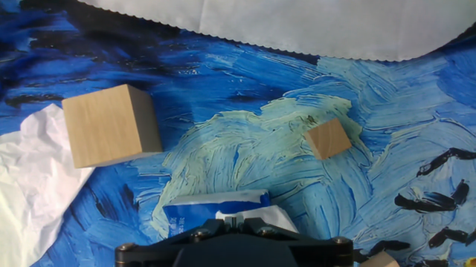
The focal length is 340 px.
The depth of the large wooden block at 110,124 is 28.3 cm.
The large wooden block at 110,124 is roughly 7.9 cm across.
